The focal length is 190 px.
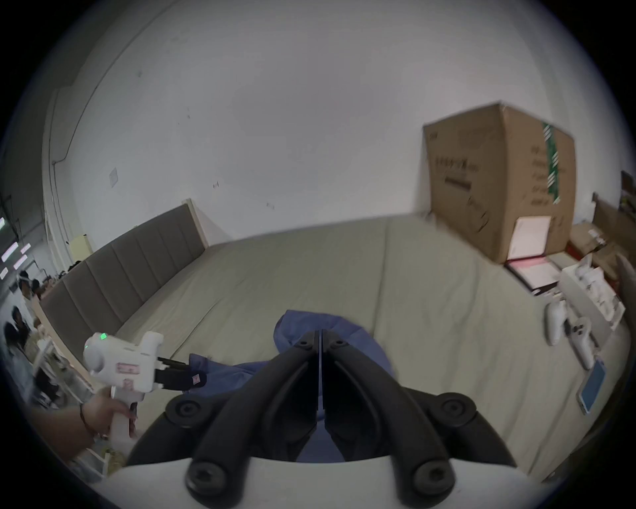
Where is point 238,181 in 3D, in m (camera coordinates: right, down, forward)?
(-0.476, -0.439, 1.016)

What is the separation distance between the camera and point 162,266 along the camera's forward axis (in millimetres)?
821

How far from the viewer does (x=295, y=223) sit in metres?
1.100

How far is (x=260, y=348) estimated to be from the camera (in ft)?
1.207

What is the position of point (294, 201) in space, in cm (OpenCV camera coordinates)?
(-13.5, -30.4, 103.9)

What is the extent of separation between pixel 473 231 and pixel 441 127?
471 mm

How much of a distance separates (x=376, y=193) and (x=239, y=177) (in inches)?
31.55

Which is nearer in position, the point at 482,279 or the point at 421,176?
the point at 482,279

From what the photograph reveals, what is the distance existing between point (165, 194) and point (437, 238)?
1759 millimetres

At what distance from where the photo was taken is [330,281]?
0.547m

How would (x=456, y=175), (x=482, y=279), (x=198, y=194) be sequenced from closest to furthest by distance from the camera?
(x=482, y=279) → (x=456, y=175) → (x=198, y=194)

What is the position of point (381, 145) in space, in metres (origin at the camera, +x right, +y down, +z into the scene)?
(0.330, -0.567, 0.838)

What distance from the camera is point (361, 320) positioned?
15.25 inches

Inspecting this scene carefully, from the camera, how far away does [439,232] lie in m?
0.678

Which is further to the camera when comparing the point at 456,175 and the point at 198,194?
the point at 198,194

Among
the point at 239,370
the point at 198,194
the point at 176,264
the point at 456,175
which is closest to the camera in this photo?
the point at 239,370

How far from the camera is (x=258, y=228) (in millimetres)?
1146

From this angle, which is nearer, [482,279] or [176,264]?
[482,279]

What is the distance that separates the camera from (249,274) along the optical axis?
69.5cm

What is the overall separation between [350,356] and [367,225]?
0.875 meters

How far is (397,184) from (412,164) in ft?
0.470

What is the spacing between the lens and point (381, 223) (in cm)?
89.6

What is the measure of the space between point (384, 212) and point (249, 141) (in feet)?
2.856
